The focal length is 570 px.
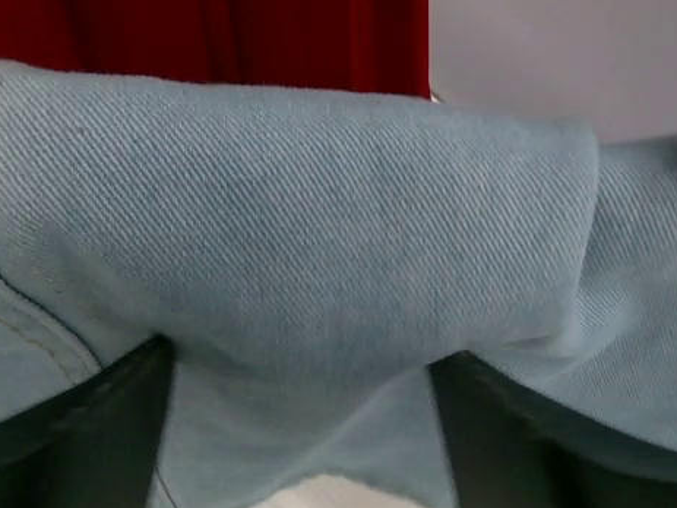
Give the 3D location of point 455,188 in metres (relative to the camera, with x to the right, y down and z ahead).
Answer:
(0.023, -0.013, 0.114)

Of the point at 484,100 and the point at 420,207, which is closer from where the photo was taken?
the point at 420,207

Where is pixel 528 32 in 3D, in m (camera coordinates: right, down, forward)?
(0.182, -0.212, 0.565)

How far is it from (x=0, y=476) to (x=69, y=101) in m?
0.075

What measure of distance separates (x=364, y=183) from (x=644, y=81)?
508mm

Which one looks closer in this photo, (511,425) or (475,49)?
(511,425)

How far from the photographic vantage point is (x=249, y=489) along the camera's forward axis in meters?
0.179

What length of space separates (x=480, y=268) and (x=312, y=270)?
1.35 inches

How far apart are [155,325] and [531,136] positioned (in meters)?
0.090

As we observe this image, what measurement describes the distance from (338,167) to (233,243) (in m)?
0.027

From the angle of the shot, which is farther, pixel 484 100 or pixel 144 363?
pixel 484 100

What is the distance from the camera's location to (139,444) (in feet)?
0.384

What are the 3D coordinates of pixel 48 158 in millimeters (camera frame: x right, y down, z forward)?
(-57, -19, 109)

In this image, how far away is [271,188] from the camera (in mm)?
116

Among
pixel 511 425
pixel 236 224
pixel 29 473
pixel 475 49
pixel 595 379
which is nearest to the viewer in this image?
pixel 29 473

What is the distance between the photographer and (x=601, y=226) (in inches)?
4.77

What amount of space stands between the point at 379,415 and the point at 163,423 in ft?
0.194

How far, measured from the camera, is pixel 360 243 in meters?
0.116

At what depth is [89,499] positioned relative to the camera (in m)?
0.091

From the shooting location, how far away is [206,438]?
0.155m

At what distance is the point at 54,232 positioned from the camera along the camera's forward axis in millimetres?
111

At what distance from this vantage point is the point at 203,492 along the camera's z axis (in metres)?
0.178

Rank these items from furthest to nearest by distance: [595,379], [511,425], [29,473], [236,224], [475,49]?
[475,49]
[595,379]
[236,224]
[511,425]
[29,473]
